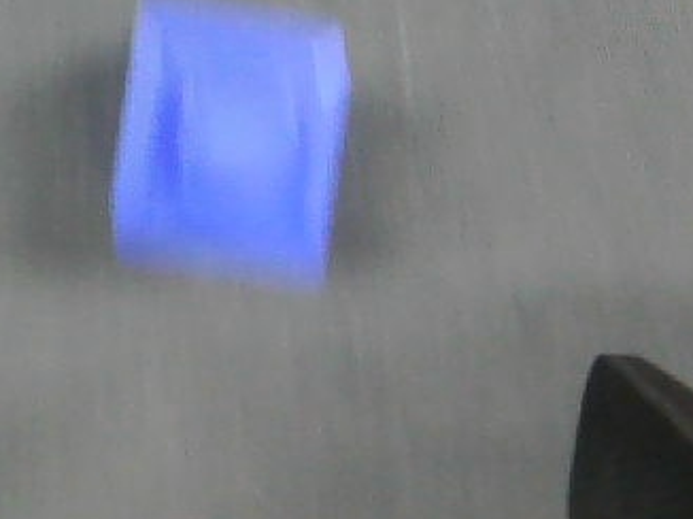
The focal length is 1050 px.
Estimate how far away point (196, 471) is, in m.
0.296
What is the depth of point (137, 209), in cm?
22.2
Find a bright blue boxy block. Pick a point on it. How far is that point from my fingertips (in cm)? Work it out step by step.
Where the fingertips would meet: at (234, 428), depth ≈ 12.0 cm
Bright blue boxy block: at (239, 88), depth ≈ 21.3 cm
Forward = object depth - fingertip depth = 21.3 - 12.0 = 9.3 cm
Right of the fingertips ≈ 0.1 cm
Down from the fingertips ≈ -4.6 cm
Distance = √(forward² + right² + down²) = √(9.3² + 0.1² + (-4.6)²) = 10.4 cm
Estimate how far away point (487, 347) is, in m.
0.301
